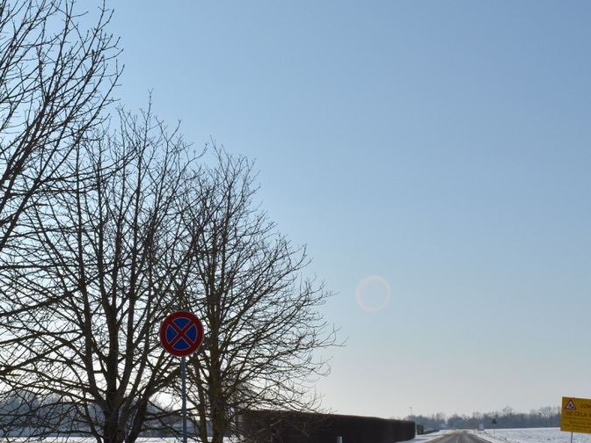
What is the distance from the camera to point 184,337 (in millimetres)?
11092

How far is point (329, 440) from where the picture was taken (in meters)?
39.1

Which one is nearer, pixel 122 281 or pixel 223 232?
pixel 122 281

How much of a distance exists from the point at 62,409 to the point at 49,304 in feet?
19.8

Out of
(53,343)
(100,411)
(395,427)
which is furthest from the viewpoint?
(395,427)

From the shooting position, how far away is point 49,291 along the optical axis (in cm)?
940

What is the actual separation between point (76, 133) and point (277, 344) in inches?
456

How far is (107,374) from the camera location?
14.4m

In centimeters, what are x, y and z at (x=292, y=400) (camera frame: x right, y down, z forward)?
(-12, 455, 1889)

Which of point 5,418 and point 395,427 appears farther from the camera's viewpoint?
point 395,427

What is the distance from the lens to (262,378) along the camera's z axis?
18589 mm

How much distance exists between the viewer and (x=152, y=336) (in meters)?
14.1

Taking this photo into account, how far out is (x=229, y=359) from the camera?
18641mm

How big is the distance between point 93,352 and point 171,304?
1888 millimetres

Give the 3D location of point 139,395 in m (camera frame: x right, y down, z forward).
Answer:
(-3.16, 3.53, 14.62)

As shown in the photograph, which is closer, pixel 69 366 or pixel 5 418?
pixel 5 418

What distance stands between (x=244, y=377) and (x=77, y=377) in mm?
5303

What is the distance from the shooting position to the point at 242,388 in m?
17.6

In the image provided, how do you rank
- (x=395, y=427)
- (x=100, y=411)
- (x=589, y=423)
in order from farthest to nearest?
(x=395, y=427), (x=589, y=423), (x=100, y=411)

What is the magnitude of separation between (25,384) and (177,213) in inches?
258

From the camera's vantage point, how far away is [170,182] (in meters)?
16.0

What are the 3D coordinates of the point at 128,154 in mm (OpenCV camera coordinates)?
(-2478, -996, 10693)

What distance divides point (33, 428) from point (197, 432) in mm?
4945
